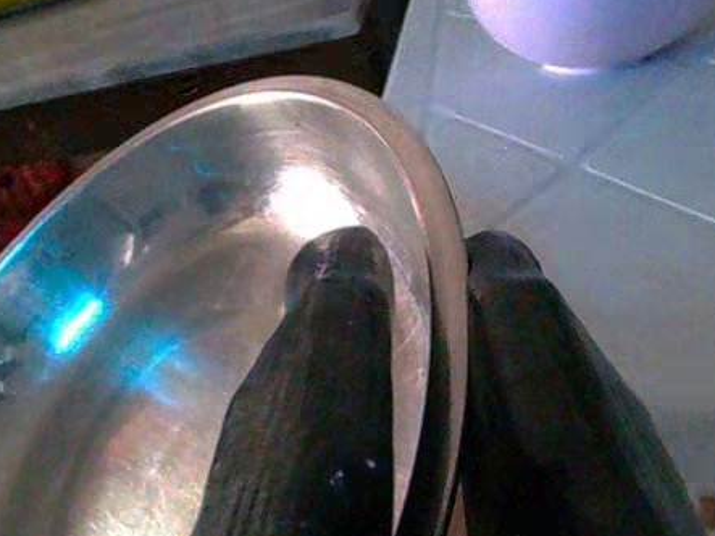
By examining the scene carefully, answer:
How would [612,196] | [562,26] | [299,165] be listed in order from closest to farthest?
[299,165], [612,196], [562,26]

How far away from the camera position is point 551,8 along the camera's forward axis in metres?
0.293

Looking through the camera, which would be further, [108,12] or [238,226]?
[108,12]

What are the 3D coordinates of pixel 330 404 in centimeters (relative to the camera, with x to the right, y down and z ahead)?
(-0.3, 1.3, 6.3)

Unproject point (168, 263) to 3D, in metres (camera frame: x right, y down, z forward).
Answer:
(-0.053, -0.001, 0.182)

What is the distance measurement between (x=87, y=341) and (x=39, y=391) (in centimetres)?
1.7

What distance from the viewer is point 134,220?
0.180 metres

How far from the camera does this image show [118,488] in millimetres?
159

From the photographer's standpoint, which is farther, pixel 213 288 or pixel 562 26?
pixel 562 26

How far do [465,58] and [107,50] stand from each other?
16.65 inches

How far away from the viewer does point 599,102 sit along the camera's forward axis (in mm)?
302

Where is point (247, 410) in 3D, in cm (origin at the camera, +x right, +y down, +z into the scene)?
(-1.1, 1.4, 6.6)

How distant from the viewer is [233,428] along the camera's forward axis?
0.066 metres

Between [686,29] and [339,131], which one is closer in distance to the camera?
[339,131]

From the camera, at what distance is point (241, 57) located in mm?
573

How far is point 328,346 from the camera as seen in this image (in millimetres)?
69

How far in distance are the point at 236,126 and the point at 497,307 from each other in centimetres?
10.2

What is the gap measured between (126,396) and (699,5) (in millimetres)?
283

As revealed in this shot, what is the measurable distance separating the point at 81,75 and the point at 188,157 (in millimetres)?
520

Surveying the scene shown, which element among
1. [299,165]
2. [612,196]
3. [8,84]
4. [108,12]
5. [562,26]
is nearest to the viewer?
[299,165]

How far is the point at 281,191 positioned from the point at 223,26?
50.1 cm

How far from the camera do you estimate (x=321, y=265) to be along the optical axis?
0.276 feet

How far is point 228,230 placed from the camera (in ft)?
0.579
